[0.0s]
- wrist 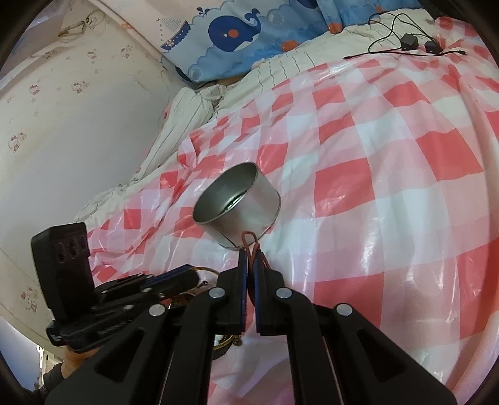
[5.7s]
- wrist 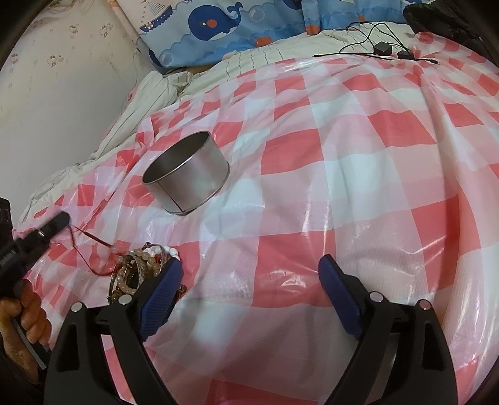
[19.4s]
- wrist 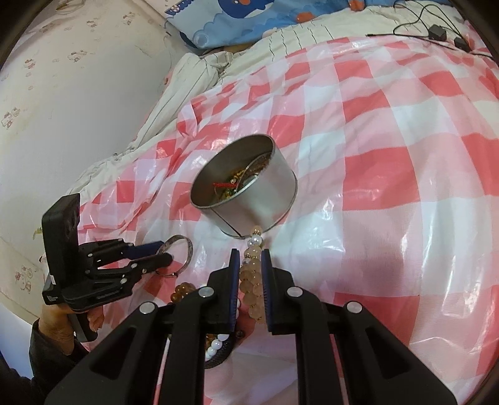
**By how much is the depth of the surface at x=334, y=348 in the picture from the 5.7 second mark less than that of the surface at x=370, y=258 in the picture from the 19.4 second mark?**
1.0 in

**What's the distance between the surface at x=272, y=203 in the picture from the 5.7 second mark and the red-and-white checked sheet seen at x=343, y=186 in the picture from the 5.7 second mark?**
2.1 in

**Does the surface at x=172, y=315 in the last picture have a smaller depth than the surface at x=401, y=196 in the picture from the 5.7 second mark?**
yes

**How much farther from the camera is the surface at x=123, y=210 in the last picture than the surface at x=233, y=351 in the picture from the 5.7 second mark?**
12.3 in

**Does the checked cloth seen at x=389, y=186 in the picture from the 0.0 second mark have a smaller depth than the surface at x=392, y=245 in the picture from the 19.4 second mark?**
no

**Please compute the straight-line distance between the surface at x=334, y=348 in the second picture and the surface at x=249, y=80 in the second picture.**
20.6 in

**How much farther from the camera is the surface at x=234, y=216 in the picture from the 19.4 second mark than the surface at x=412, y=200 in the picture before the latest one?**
2.6 in

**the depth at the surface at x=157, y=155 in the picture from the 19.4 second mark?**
17.5 in

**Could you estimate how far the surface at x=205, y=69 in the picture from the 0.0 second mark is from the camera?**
30.8 in

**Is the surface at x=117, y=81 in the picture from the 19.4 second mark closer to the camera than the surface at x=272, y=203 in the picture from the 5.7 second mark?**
no

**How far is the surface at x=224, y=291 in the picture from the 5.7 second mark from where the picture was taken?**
4.7 in

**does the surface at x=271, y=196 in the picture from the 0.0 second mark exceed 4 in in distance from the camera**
yes

